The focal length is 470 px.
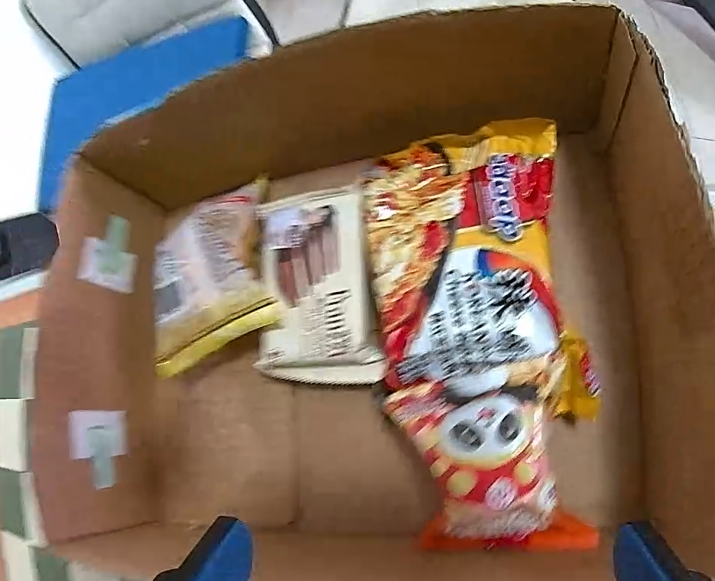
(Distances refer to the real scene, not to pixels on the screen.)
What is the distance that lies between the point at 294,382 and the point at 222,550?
185 millimetres

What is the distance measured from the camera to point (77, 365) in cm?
25.3

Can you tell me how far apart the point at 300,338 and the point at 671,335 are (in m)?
0.184

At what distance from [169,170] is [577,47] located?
252 mm

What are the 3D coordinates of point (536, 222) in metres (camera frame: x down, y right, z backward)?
(-0.034, 0.082, -0.210)

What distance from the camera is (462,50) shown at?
0.205 m

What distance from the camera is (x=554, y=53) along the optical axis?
0.649 feet

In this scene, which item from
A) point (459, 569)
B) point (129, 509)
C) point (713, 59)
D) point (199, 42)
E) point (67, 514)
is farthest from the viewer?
point (713, 59)

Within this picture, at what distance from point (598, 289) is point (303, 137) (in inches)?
7.42

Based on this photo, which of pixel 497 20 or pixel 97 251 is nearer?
pixel 497 20

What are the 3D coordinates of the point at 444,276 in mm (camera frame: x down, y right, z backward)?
(-7, 40, -217)

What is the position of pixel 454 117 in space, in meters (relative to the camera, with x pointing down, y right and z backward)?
(-0.100, 0.050, -0.251)

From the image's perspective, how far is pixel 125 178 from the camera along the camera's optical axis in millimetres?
297

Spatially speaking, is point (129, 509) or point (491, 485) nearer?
point (491, 485)

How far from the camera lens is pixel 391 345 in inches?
8.86

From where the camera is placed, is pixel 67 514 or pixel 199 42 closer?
pixel 67 514

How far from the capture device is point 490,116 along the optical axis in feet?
0.814

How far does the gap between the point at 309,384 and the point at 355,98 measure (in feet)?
0.533

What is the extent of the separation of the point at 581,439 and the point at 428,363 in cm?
9.0

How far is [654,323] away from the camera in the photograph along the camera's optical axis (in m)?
0.187

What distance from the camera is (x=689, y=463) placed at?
0.472 feet

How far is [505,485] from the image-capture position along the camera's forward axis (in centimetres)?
17.2

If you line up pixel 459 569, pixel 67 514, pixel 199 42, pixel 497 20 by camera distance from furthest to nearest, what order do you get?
pixel 199 42 → pixel 67 514 → pixel 497 20 → pixel 459 569
